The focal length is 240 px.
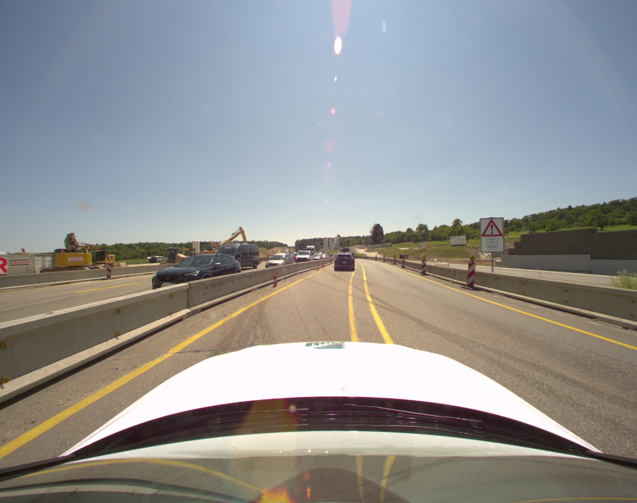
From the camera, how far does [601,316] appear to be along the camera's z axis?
542 cm

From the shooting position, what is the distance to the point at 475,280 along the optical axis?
1093 centimetres

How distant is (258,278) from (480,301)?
838 centimetres

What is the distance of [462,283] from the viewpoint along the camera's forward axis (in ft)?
39.5

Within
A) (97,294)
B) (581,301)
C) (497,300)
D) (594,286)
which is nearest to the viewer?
(594,286)

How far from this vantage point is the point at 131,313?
4179mm

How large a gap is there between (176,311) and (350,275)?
12161 millimetres

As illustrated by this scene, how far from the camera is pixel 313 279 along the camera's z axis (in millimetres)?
13770

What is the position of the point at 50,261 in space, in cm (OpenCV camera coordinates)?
(-3338, 127, 3051)

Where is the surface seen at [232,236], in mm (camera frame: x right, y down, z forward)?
(-17102, -3008, 48201)

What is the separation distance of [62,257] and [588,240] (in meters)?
61.1

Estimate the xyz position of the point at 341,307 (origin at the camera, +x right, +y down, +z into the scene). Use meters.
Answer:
(0.65, 1.57, 6.78)

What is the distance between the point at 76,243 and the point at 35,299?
1126 inches

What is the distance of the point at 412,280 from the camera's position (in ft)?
45.1

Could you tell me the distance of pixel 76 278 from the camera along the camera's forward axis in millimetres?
16249

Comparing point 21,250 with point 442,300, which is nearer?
point 442,300

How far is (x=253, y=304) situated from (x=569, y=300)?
28.6 feet

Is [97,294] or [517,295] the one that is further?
[97,294]

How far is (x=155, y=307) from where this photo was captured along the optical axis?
4814 mm

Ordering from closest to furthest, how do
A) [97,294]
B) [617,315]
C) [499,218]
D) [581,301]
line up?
[617,315]
[581,301]
[97,294]
[499,218]

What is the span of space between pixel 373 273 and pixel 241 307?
13103 millimetres

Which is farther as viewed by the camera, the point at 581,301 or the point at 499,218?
the point at 499,218

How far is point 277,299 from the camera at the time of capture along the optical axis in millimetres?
8011
